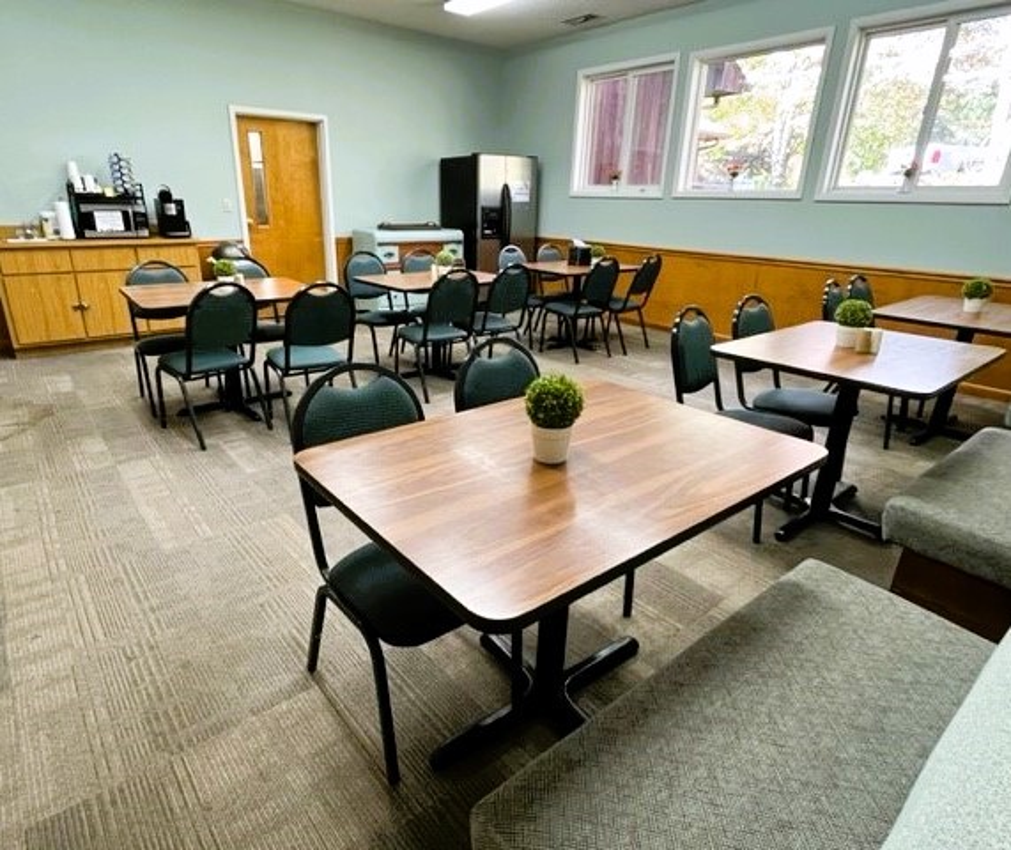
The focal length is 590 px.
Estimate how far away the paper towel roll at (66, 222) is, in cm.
458.6
